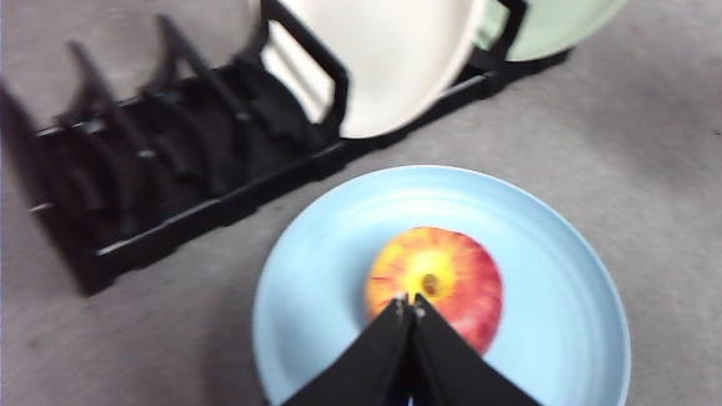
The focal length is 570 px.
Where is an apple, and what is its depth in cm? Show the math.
Location: (442, 265)
Edge pixels: (374, 263), (502, 303)
Size in the image = sqrt((502 - 374)^2 + (303 - 263)^2) = 134 px
True size ≈ 6.2 cm
Depth = focal length * true size / size in the image = 570 * 6.2 / 134 = 26.4 cm
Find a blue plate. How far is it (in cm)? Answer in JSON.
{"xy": [562, 341], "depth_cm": 32.5}
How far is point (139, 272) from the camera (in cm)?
32.7
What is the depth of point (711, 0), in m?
0.582
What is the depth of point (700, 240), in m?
0.390
